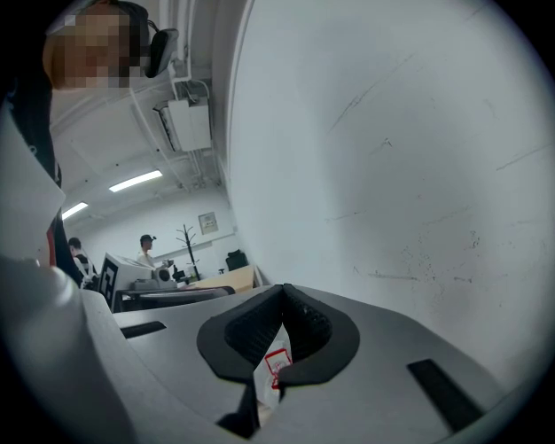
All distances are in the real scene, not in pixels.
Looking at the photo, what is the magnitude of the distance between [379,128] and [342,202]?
0.15m

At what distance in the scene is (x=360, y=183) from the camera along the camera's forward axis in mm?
202

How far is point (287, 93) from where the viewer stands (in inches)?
11.72

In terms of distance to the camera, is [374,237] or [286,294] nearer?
[286,294]

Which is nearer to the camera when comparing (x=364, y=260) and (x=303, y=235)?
(x=364, y=260)

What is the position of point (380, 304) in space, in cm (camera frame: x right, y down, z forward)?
(20.5, 16.6, 20.4)

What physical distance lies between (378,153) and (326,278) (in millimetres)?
343

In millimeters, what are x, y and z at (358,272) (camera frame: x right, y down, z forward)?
(172, 108, 250)

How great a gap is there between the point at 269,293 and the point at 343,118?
28.1cm

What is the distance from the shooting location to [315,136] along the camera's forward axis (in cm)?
26.6

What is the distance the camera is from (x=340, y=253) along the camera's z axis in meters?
0.29

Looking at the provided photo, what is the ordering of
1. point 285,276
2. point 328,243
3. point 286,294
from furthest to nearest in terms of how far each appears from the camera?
point 285,276, point 328,243, point 286,294

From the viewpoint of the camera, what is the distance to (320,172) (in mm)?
288

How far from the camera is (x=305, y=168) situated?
1.110 ft

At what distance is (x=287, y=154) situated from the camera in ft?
1.31

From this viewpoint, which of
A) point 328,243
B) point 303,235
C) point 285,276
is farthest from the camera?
point 285,276

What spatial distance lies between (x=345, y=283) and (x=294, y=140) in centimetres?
40.6

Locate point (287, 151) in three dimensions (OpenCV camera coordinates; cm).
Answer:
(3.2, -22.3, 39.5)

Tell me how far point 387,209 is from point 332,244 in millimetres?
164

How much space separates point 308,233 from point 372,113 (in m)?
0.34

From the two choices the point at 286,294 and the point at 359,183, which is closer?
the point at 286,294

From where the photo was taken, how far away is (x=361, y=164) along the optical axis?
0.19 metres

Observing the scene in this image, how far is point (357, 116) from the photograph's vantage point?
0.526ft
